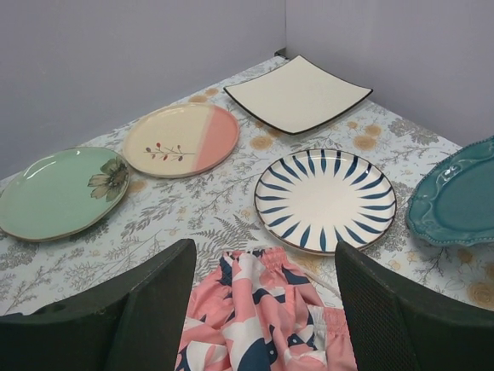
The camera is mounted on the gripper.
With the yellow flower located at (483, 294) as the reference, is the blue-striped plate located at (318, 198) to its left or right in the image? left
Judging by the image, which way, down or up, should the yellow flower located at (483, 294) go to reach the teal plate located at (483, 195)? up
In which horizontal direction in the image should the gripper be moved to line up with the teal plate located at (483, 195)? right
